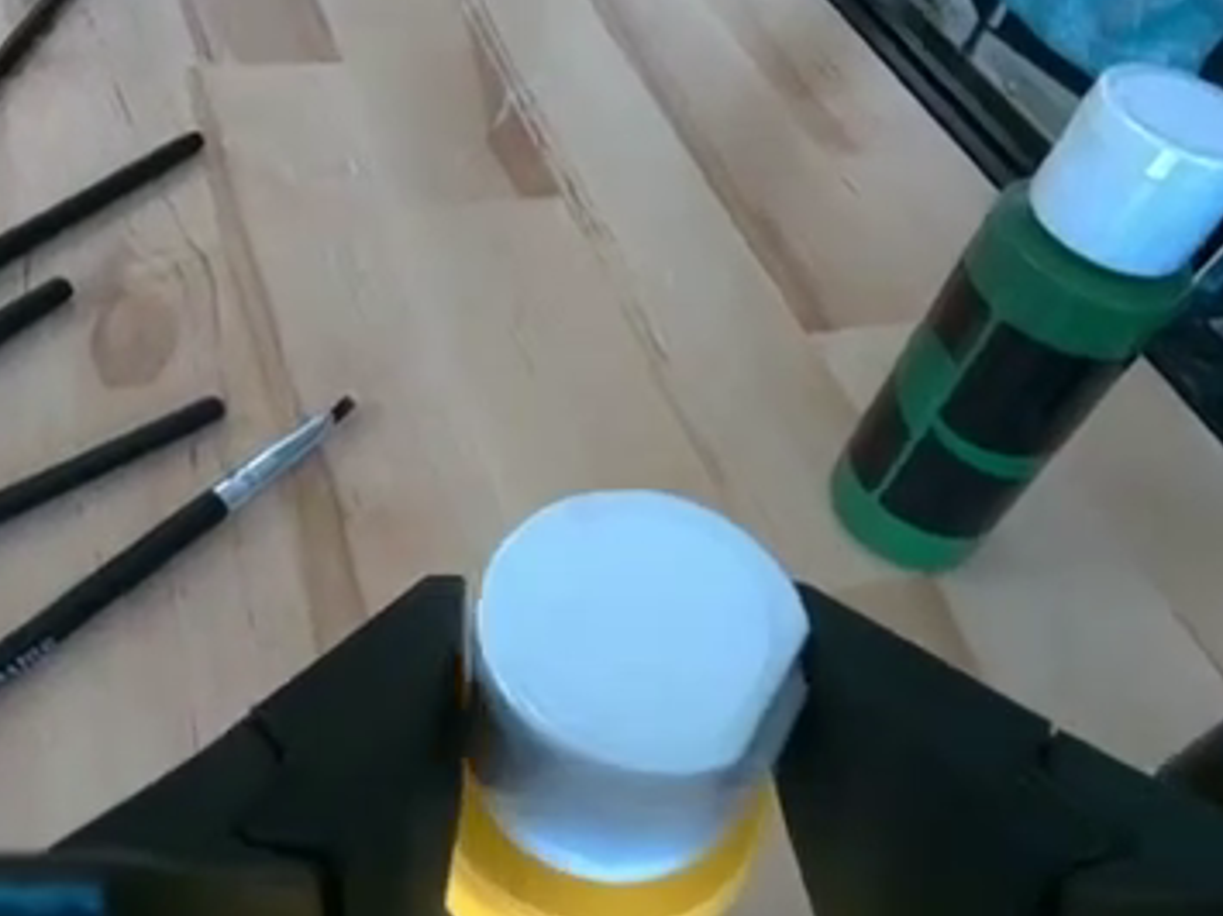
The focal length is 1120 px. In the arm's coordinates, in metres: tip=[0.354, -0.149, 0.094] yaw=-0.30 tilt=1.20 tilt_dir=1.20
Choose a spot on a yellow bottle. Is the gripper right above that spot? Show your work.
Yellow bottle: at (594, 828)
Going straight down, the gripper lands at: (620, 651)
Offset right in the picture ~ -0.005 m
Offset up in the picture ~ -0.024 m
Picture right, in the arm's axes = (cos(yaw), sin(yaw)) = (cos(-0.30), sin(-0.30)) = (0.955, -0.296)
Picture up, in the arm's axes = (-sin(yaw), cos(yaw)) = (0.296, 0.955)
Move = offset right * picture right + offset up * picture up = -0.005 * (0.955, -0.296) + (-0.024) * (0.296, 0.955) = (-0.012, -0.021) m
Target = tip + move = (0.354, -0.149) + (-0.012, -0.021) = (0.342, -0.170) m
Length of the move = sqrt((-0.012)**2 + (-0.021)**2) = 0.024 m
Lined up (within 0.02 m)? 0.024 >= 0.02, so no
